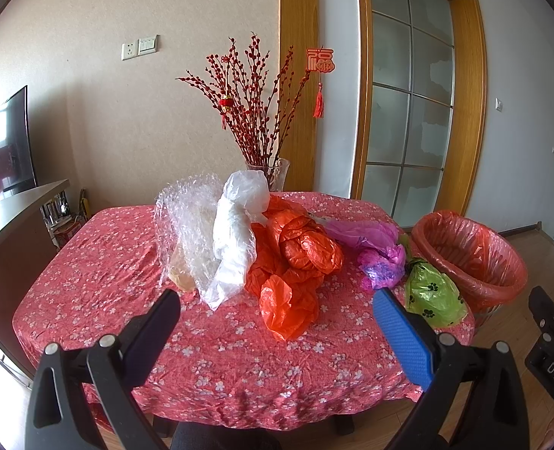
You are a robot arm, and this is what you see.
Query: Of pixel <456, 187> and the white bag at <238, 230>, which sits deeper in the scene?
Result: Pixel <456, 187>
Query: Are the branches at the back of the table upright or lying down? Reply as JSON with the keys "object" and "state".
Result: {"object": "branches", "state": "upright"}
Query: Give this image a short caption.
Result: Colourful plastic bags on a floral-covered table
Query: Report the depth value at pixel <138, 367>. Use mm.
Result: 61 millimeters
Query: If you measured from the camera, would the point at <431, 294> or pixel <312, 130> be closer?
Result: The point at <431, 294>
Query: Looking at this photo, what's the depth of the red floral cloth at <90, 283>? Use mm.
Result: 258 millimeters
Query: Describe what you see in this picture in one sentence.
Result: Several plastic bags in white, red-orange, purple and green lie on a table covered with a red floral cloth, with a vase of red-budded branches behind them and a red basket-like container to the right.
